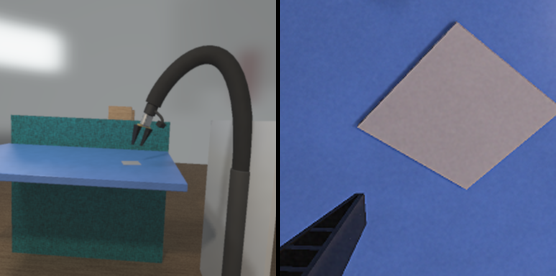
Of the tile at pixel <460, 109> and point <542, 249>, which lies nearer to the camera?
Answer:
The tile at pixel <460, 109>
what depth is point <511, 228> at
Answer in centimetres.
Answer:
30.1 cm
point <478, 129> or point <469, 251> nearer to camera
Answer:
Point <478, 129>
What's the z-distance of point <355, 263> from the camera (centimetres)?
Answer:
32.6 cm
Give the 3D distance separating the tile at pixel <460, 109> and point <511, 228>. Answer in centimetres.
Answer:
12.3 cm
